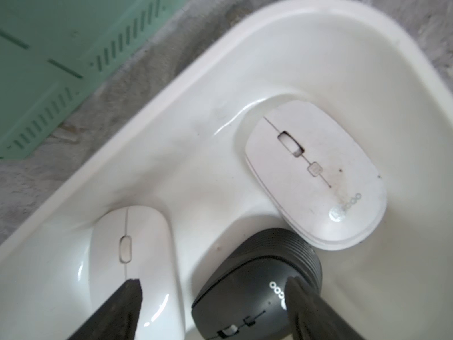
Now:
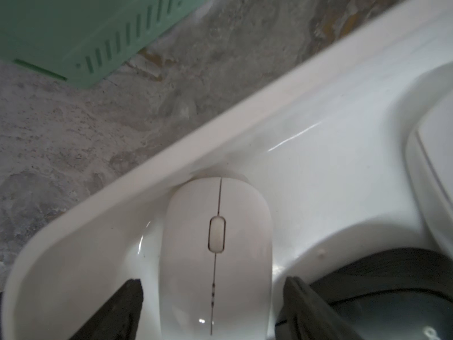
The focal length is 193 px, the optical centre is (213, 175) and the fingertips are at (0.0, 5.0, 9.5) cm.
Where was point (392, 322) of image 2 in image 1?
[251, 283]
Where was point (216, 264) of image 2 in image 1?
[127, 271]
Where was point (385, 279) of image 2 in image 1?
[249, 255]
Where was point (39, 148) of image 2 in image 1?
out of view
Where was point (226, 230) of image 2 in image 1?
[132, 244]
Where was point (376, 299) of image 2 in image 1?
[241, 270]
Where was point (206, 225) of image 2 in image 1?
[117, 244]
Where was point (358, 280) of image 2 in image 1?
[234, 260]
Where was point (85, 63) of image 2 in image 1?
[14, 144]
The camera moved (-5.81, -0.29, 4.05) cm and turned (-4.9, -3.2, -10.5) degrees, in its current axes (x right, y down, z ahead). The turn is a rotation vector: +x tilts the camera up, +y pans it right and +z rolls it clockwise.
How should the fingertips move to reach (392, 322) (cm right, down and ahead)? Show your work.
In image 1: (251, 283)
Lens distortion: small
Without the rotation = (251, 283) rotated by (4.9, 3.2, 10.5) degrees = (242, 269)
Disparity in x = 242 − 392 = -150 px
Pixels from centre = 242 − 213 = 29 px
Depth = (focal length × move right − pixels from centre × move ahead) ÷ disparity = (193 × (-5.81) − 29 × 4.05) ÷ (-150) = (-1121.33 − 117.45) ÷ (-150) = -1238.78 ÷ (-150) = 8.3 cm
Right of the camera ≈ 7.7 cm
Down from the camera ≈ 5.9 cm
From the fingertips = (right, down, depth) − fingertips = (7.7, 5.9, 8.3) − (0.0, 5.0, 9.5) = (7.7, 0.9, -1.2) cm
Between the fingers? no
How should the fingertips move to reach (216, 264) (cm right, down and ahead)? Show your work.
In image 1: (127, 271)
Lens distortion: small
Without the rotation = (127, 271) rotated by (4.9, 3.2, 10.5) degrees = (129, 234)
Disparity in x = 129 − 216 = -87 px
Pixels from centre = 129 − 213 = -84 px
Depth = (focal length × move right − pixels from centre × move ahead) ÷ disparity = (193 × (-5.81) − (-84) × 4.05) ÷ (-87) = (-1121.33 − (-340.2)) ÷ (-87) = -781.13 ÷ (-87) = 9.0 cm
Right of the camera ≈ 0.2 cm
Down from the camera ≈ 3.9 cm
From the fingertips = (right, down, depth) − fingertips = (0.2, 3.9, 9.0) − (0.0, 5.0, 9.5) = (0.2, -1.1, -0.5) cm
Between the fingers? maybe
